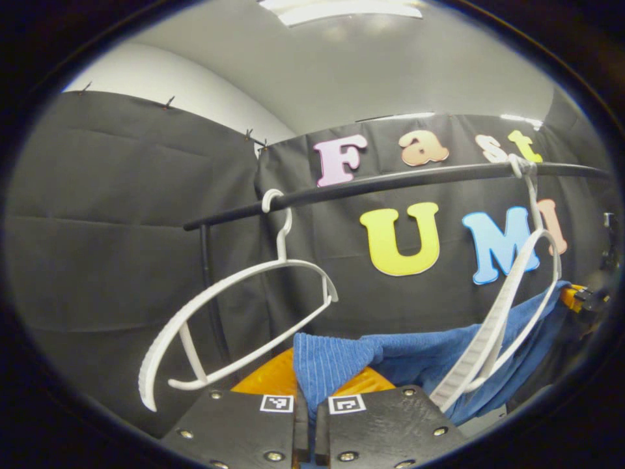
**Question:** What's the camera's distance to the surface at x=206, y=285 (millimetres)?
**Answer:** I'd say 294 millimetres.

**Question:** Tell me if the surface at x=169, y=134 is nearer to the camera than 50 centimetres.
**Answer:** No.

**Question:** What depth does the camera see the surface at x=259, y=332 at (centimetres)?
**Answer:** 76.3 centimetres.

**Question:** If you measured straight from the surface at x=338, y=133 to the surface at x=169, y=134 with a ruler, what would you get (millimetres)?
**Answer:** They're about 847 millimetres apart.

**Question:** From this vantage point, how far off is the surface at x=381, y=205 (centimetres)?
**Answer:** Depth: 83.5 centimetres.

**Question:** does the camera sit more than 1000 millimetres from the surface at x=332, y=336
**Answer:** No.

